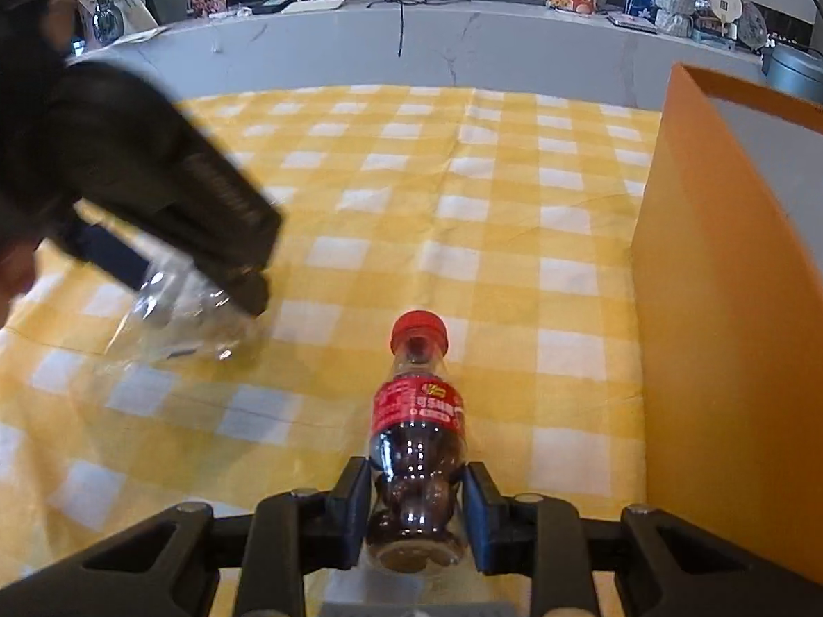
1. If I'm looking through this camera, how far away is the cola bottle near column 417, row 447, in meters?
0.125
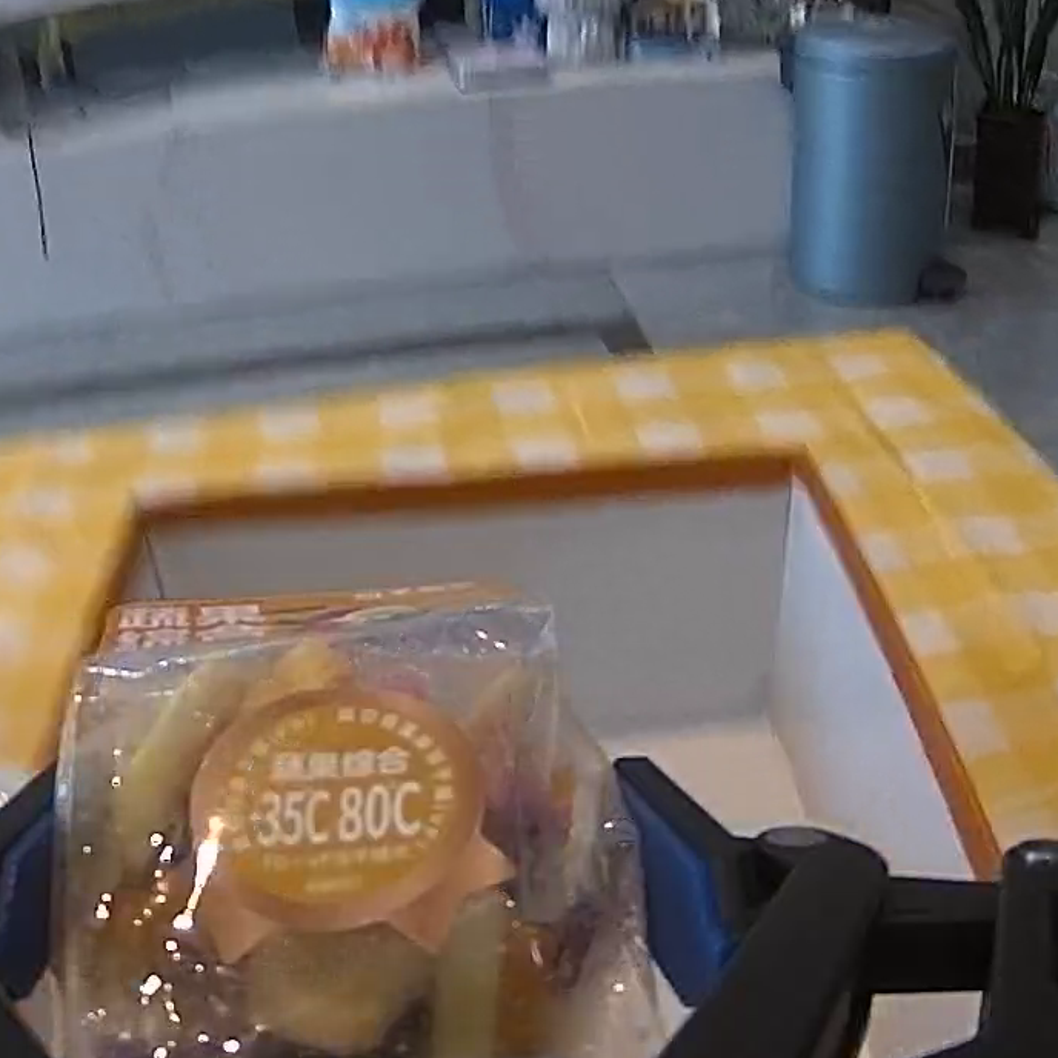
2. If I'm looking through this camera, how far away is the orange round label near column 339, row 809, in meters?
0.111
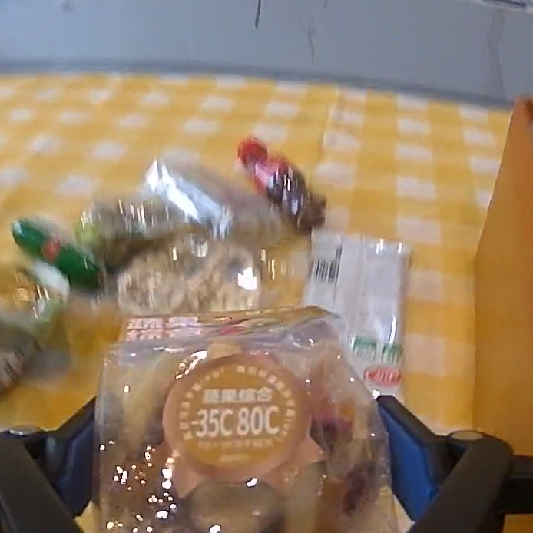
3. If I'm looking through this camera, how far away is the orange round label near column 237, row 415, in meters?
0.113
